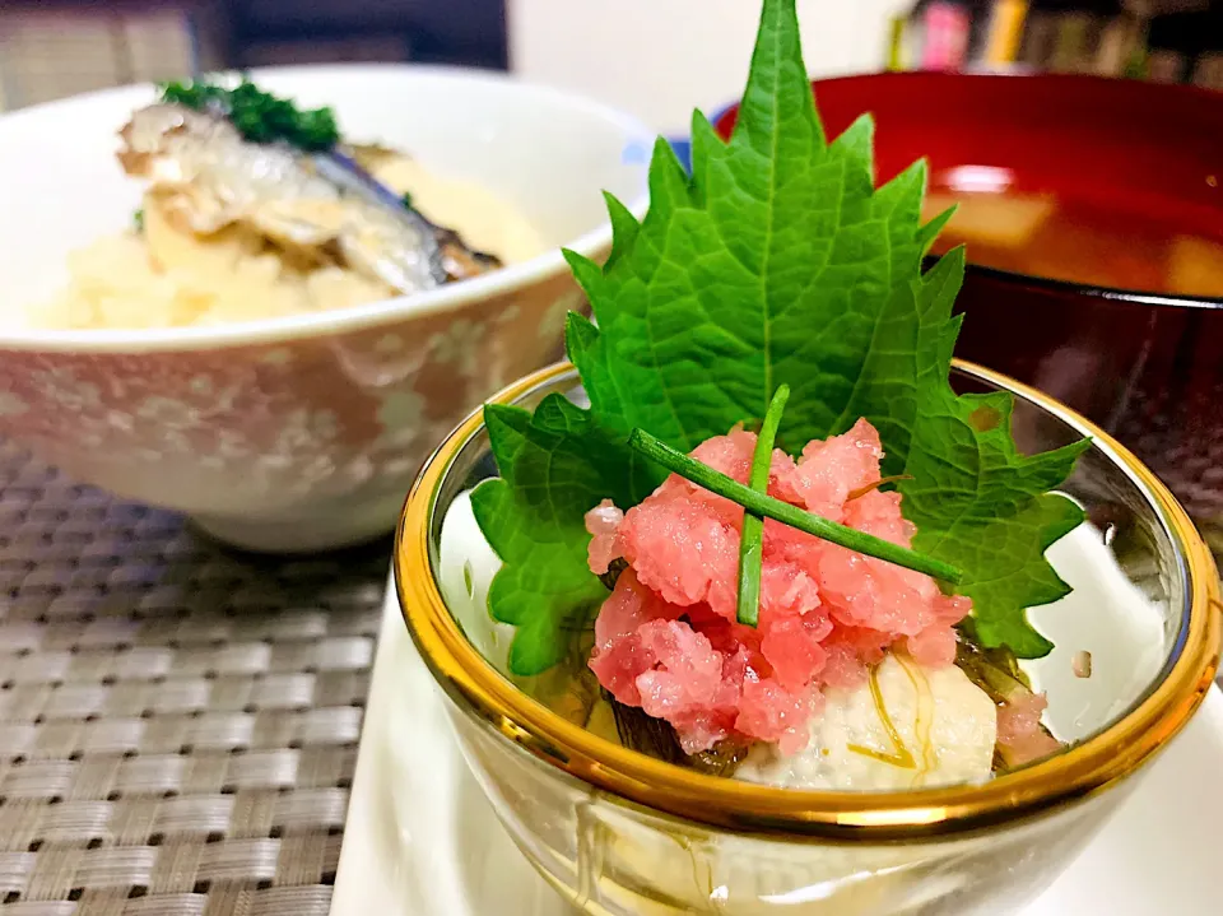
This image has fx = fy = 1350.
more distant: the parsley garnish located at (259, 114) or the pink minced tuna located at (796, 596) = the parsley garnish
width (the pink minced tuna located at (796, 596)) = 3 centimetres
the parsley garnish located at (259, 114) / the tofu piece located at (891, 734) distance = 15 centimetres
